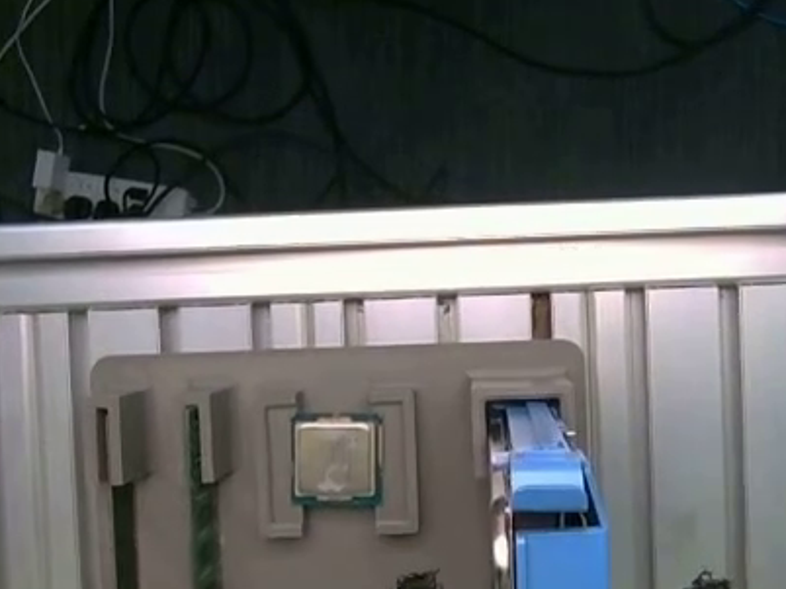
Operator: is the square silver processor chip at (335,458) more than 1.6 cm across
Format: JSON
Robot: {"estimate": true}
Operator: left or right: which way does the square silver processor chip at (335,458) go to reach the flat silver-grey metal disk at (550,543)? Format: JSON
Robot: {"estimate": "right"}
Operator: Imagine the robot picked up the pale grey plastic holder tray at (450,382) and placed it at the flat silver-grey metal disk at (550,543). Would it have moved the object closer to the camera or farther from the camera? Format: JSON
Robot: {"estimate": "closer"}
Operator: In this photo, would you say the flat silver-grey metal disk at (550,543) is down or up from the pale grey plastic holder tray at (450,382)? Format: JSON
Robot: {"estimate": "down"}
Operator: Relative to the camera, is the square silver processor chip at (335,458) closer or farther than the flat silver-grey metal disk at (550,543)? Format: JSON
Robot: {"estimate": "farther"}
